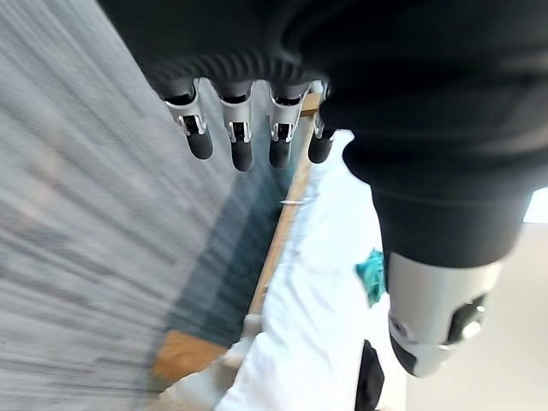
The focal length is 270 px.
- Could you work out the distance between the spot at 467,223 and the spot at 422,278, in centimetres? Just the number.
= 2.7
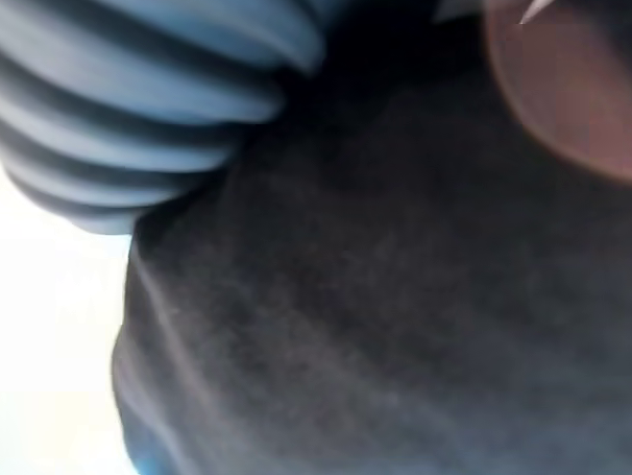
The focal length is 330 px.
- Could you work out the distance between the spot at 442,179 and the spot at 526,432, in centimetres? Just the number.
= 7.0
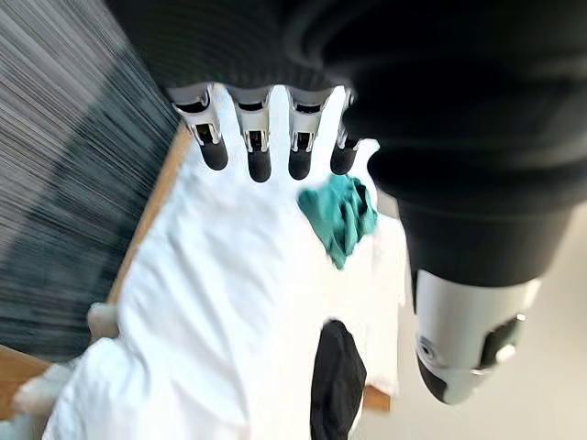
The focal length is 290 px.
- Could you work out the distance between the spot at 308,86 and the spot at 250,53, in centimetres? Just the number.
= 1.6
